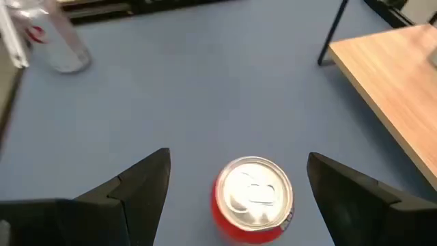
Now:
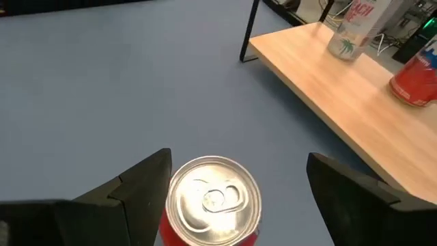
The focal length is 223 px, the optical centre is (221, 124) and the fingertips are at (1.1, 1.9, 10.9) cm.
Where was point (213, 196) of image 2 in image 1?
[253, 189]
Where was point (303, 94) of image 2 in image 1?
[378, 109]
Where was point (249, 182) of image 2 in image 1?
[285, 184]
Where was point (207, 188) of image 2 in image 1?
[251, 181]
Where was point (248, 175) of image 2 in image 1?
[284, 176]
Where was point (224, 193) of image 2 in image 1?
[262, 189]
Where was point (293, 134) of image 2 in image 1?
[358, 147]
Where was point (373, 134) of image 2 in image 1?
out of view
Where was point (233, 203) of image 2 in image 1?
[269, 199]
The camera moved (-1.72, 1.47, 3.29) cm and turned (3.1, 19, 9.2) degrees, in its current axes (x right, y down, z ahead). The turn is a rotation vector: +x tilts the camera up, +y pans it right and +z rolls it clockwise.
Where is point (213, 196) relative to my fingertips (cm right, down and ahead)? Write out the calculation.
In image 1: (253, 189)
Lens distortion: small
Without the rotation = (253, 189) rotated by (-3.1, -19, -9.2) degrees = (190, 202)
Parallax in x = 190 - 213 = -23 px
Pixels from centre = 190 - 221 = -31 px
Depth = (focal length * move right - pixels from centre * move ahead) / parallax = (223 * (-1.72) - (-31) * 3.29) / (-23) = (-383.56 - (-101.99)) / (-23) = -281.57 / (-23) = 12.2 cm
Right of the camera = (x - centre x) * depth / focal length = (213 - 221) * 12.2 / 223 = -0.4 cm
Down from the camera = (y - centre y) * depth / focal length = (196 - 124) * 12.2 / 223 = 3.9 cm
From the fingertips = (right, down, depth) - fingertips = (-0.4, 3.9, 12.2) - (1.1, 1.9, 10.9) = (-1.5, 2.0, 1.3) cm
Between the fingers? no
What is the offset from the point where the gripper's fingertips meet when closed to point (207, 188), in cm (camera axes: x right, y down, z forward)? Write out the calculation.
In image 1: (251, 181)
Lens distortion: small
Without the rotation = (251, 181) rotated by (-3.1, -19, -9.2) degrees = (187, 195)
Parallax in x = 187 - 207 = -20 px
Pixels from centre = 187 - 221 = -34 px
Depth = (focal length * move right - pixels from centre * move ahead) / parallax = (223 * (-1.72) - (-34) * 3.29) / (-20) = (-383.56 - (-111.86)) / (-20) = -271.7 / (-20) = 13.6 cm
Right of the camera = (x - centre x) * depth / focal length = (207 - 221) * 13.6 / 223 = -0.9 cm
Down from the camera = (y - centre y) * depth / focal length = (188 - 124) * 13.6 / 223 = 3.9 cm
From the fingertips = (right, down, depth) - fingertips = (-0.9, 3.9, 13.6) - (1.1, 1.9, 10.9) = (-2.0, 2.0, 2.7) cm
Between the fingers? no
